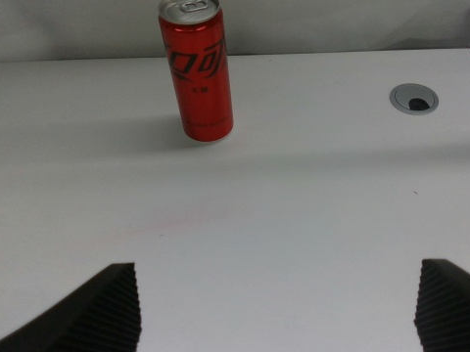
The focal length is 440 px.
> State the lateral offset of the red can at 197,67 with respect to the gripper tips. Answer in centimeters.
left: 6.6 cm
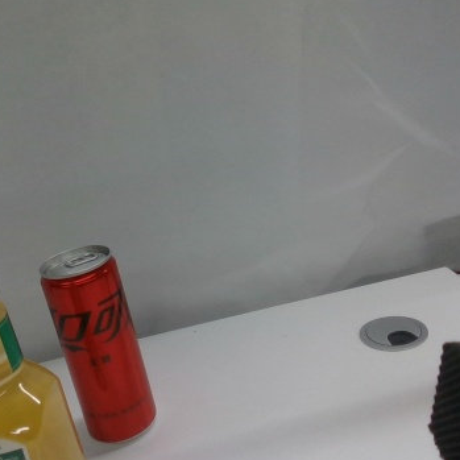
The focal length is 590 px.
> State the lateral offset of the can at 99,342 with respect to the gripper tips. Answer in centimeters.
left: 5.8 cm
